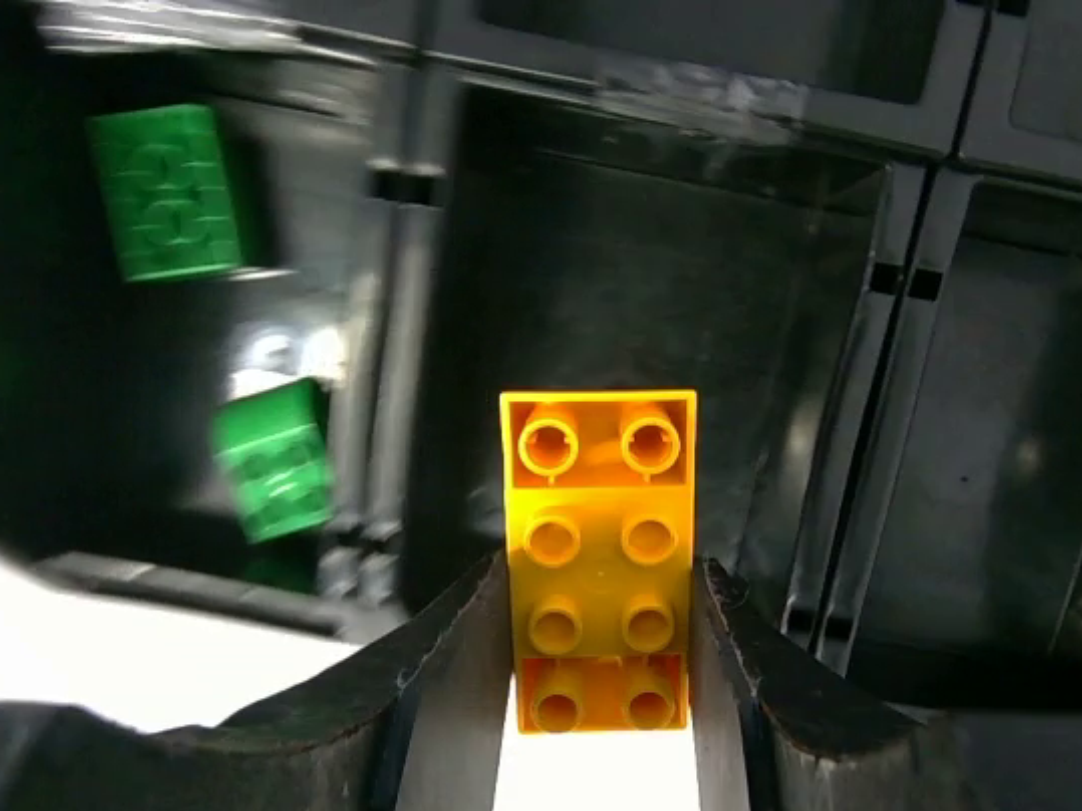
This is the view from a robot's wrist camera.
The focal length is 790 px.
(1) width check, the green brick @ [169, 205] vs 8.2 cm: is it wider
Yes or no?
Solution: no
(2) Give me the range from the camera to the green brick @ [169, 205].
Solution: 23.6 cm
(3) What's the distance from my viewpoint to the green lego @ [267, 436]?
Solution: 25.4 cm
